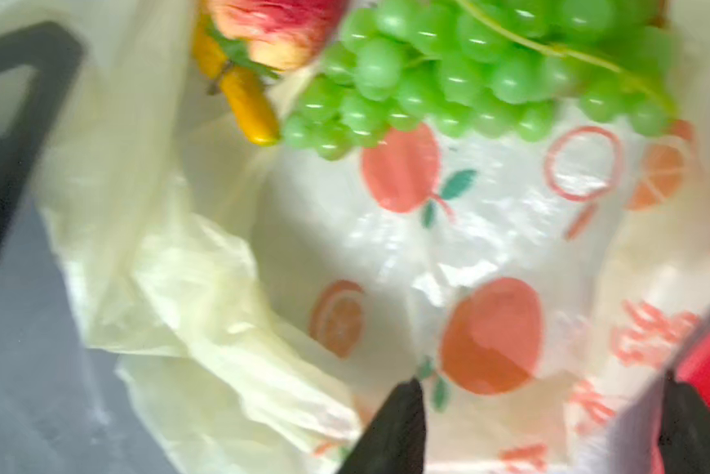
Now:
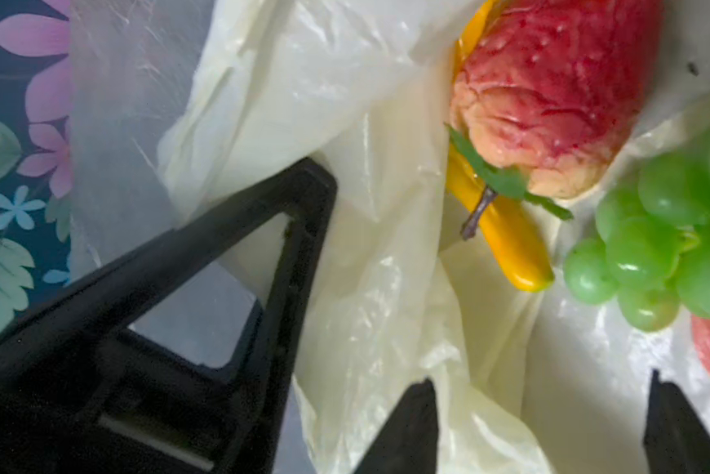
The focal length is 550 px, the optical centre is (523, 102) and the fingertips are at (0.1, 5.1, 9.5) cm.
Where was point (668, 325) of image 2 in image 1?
[344, 158]
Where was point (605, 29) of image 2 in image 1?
out of view
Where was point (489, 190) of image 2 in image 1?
[228, 61]
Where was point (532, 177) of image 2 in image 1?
[252, 46]
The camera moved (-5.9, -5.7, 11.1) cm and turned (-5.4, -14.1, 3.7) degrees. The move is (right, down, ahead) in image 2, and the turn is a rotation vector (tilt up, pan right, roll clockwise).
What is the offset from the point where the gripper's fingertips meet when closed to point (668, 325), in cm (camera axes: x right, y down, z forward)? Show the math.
Match in image 1: (344, 158)
Lens distortion: small
Corrected for the turn = (344, 158) rotated by (5.4, 14.1, -3.7) degrees = (488, 111)
Shift in y = 111 - 325 = -214 px
Pixels from centre = 111 - 102 = 9 px
Depth = (focal length × move down - pixels from centre × move ahead) / shift = (550 × (-5.7) - 9 × 11.1) / (-214) = (-3135 - 99.9) / (-214) = -3234.9 / (-214) = 15.1 cm
Right of the camera ≈ 4.0 cm
Down from the camera ≈ 5.7 cm
Offset = (right, down, depth) - fingertips = (4.0, 5.7, 15.1) - (0.1, 5.1, 9.5) = (3.9, 0.6, 5.6) cm
Between the fingers? no
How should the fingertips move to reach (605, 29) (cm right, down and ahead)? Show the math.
Match in image 1: out of view, so can't triangulate
Depth by eye ≈ 14.3 cm
Right of the camera = (x - centre x) × depth / focal length = (605 - 523) × 14.3 / 550 = 2.1 cm
Down from the camera = (y - centre y) × depth / focal length = (29 - 102) × 14.3 / 550 = -1.9 cm
Offset = (right, down, depth) - fingertips = (2.1, -1.9, 14.3) - (0.1, 5.1, 9.5) = (2.0, -7.0, 4.8) cm
Between the fingers? no
